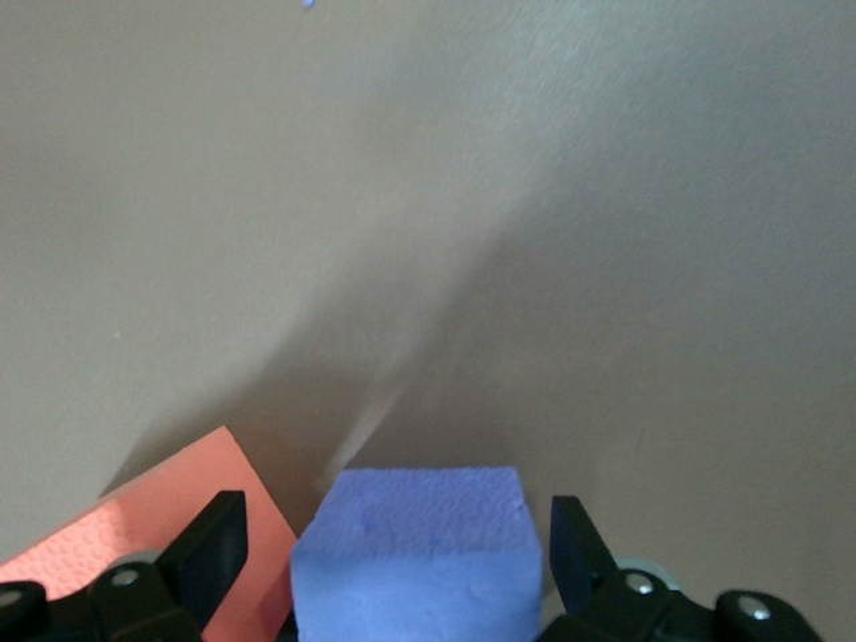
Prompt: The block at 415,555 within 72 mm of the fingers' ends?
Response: Yes

